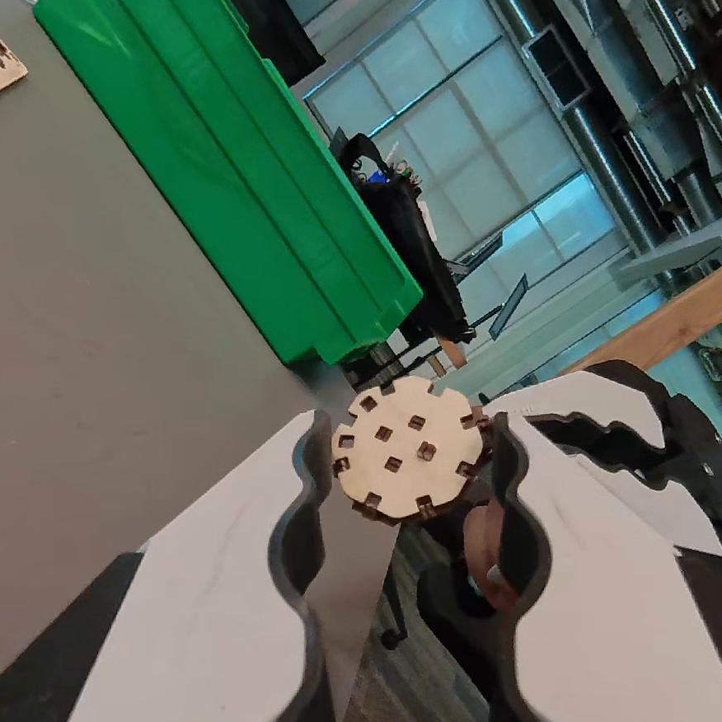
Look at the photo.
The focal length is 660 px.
- For this image, determine the depth of pixel (15, 244). Report lengths in cm.
= 25.9
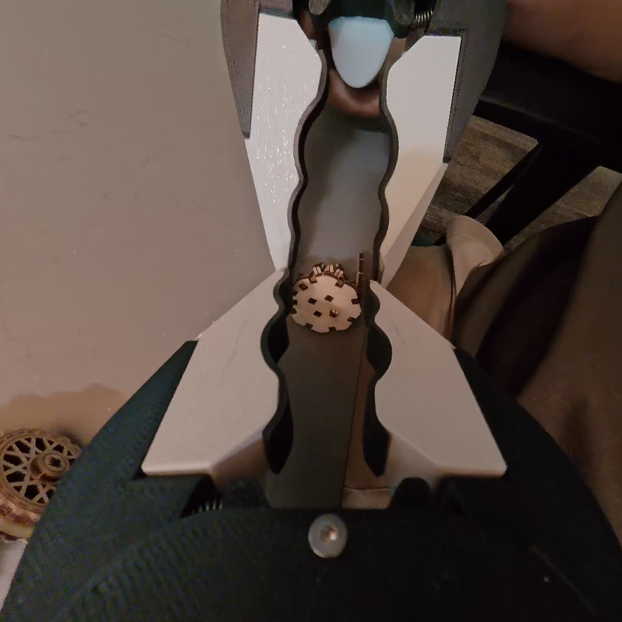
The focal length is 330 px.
- For this image, determine the depth of pixel (254, 42). Report lengths in cm.
= 12.1
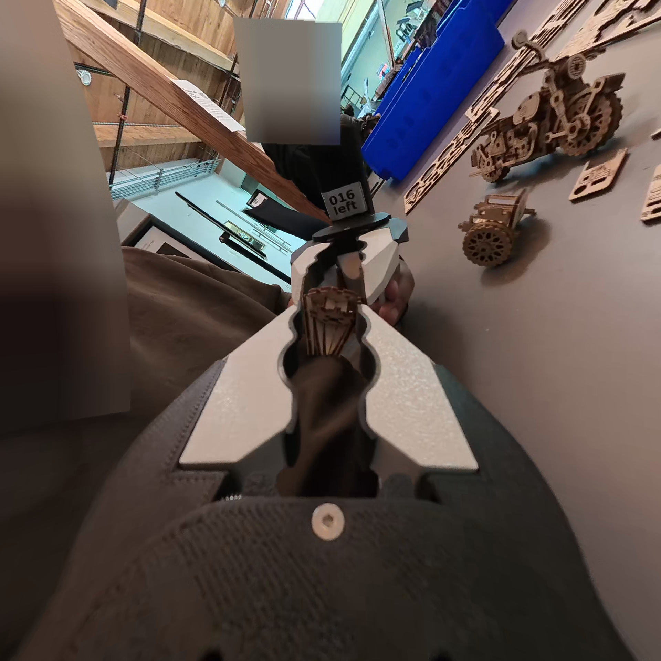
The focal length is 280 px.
- For this image, determine the depth of pixel (490, 293). Report lengths in cm.
= 20.5
